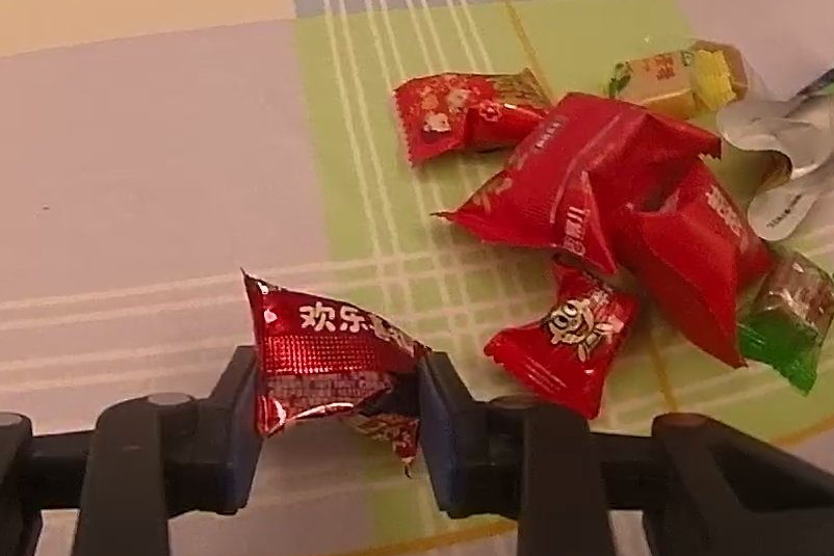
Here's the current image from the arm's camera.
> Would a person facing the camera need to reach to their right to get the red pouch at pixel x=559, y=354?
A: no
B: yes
A: no
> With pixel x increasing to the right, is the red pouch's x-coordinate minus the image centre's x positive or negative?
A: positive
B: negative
A: positive
